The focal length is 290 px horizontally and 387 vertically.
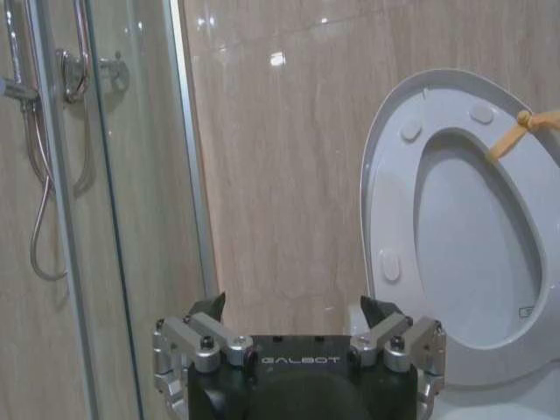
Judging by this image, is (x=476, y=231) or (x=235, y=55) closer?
(x=476, y=231)

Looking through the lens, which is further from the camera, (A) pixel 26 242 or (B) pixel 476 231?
(A) pixel 26 242

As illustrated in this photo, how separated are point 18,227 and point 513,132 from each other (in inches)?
54.27

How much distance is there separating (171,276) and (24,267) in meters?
0.628

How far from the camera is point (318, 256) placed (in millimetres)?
834

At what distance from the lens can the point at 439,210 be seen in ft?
1.821

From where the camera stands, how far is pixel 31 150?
0.893 metres

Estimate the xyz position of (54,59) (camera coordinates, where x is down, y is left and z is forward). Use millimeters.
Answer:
(-179, 341, 423)

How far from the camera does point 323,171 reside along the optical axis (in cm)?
83.7

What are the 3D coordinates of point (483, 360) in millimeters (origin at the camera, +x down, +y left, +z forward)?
(172, -322, 451)

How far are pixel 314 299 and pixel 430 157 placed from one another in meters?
0.431

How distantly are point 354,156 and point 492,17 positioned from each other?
483 mm

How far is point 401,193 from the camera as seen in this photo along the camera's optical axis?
52.7cm

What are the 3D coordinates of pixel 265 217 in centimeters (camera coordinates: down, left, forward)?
(0.0, 5.1, 85.4)

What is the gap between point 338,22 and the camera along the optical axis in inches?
33.07

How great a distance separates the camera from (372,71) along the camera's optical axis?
0.827 metres

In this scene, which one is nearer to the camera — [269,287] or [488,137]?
[488,137]

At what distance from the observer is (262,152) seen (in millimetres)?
858

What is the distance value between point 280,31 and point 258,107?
0.610ft

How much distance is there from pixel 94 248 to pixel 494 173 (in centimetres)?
72.8

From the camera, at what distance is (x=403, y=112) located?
572 mm
